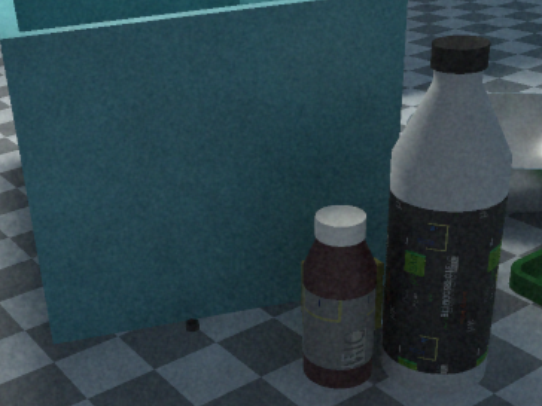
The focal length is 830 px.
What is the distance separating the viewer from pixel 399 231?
50.0cm

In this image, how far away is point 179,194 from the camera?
56.7 centimetres

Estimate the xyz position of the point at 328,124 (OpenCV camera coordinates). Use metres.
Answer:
(0.038, -0.053, 0.580)

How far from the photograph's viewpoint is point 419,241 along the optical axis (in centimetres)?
49.1

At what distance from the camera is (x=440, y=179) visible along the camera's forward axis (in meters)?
0.470

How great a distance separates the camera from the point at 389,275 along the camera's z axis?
52.2cm

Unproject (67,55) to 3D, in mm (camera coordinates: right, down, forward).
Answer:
(-124, -90, 506)

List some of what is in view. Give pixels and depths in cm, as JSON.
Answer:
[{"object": "bottle", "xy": [445, 226], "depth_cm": 48.1}]

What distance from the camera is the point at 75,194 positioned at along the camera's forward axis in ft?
1.782

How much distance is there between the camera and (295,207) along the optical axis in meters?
0.599

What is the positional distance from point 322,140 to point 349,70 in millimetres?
50

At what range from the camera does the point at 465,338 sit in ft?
1.687
